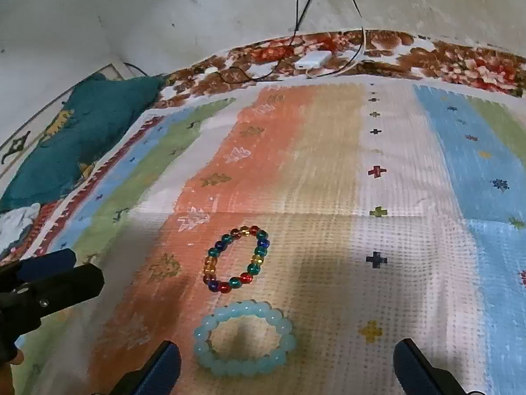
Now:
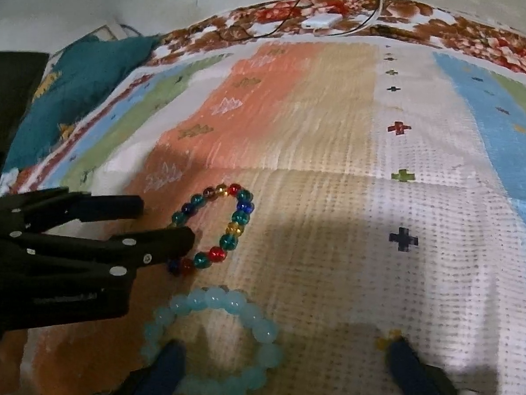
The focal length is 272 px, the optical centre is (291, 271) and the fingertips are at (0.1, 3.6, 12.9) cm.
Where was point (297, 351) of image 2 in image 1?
[306, 338]
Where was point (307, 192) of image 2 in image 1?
[308, 230]
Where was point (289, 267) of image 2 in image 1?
[298, 284]
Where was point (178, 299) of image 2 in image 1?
[220, 310]
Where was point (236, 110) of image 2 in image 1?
[246, 159]
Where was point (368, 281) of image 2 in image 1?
[352, 289]
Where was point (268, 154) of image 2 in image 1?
[277, 200]
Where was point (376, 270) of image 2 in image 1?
[357, 281]
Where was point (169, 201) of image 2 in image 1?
[202, 239]
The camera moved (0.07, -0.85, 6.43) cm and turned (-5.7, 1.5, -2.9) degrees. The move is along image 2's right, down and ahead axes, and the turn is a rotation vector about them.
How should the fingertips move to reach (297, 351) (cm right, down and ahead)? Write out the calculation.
Match in image 1: (306, 338)
Lens distortion: small
Without the rotation = (306, 338) rotated by (5.7, -1.5, 2.9) degrees = (296, 310)
Disparity in y = 310 - 351 = -41 px
Pixels from centre = 310 - 271 = 39 px
Depth = (focal length * move down - pixels from centre * move ahead) / disparity = (272 * (-0.85) - 39 * 6.43) / (-41) = (-231.2 - 250.77) / (-41) = -481.97 / (-41) = 11.8 cm
Right of the camera = (x - centre x) * depth / focal length = (297 - 291) * 11.8 / 272 = 0.3 cm
Down from the camera = (y - centre y) * depth / focal length = (351 - 271) * 11.8 / 272 = 3.5 cm
Offset = (right, down, depth) - fingertips = (0.3, 3.5, 11.8) - (0.1, 3.6, 12.9) = (0.2, -0.1, -1.1) cm
Would closing now pinch that exact spot? yes
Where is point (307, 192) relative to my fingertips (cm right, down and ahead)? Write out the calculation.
Match in image 1: (308, 230)
Lens distortion: too large to triangulate
Depth: about 16.7 cm
Right of the camera: about 1.0 cm
Down from the camera: about -5.0 cm
Offset = (right, down, depth) - fingertips = (1.0, -5.0, 16.7) - (0.1, 3.6, 12.9) = (0.9, -8.6, 3.8) cm
Would closing now pinch that exact spot? no
